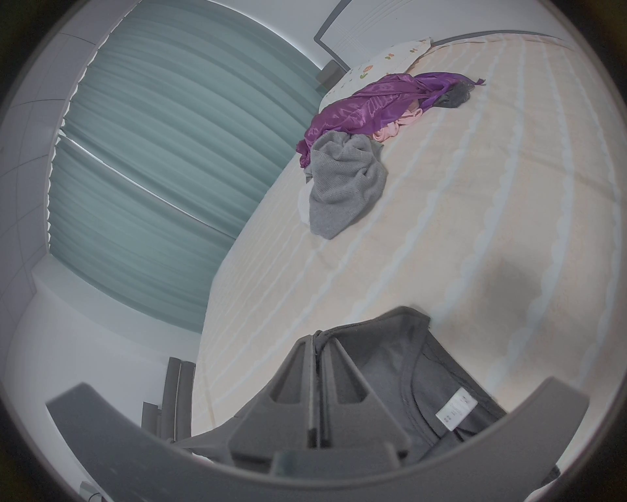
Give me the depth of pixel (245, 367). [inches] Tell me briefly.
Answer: Roughly 13.2 inches.
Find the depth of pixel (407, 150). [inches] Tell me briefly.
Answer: Close to 10.2 inches.
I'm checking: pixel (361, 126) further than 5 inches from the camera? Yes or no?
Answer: Yes.
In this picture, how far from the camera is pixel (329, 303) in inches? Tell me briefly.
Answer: Maybe 9.8 inches.
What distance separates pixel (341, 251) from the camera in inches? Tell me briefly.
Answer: About 11.1 inches.
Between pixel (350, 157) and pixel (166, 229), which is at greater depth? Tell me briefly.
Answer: My answer is pixel (166, 229).
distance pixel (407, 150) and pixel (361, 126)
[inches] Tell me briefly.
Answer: That's roughly 4.7 inches.
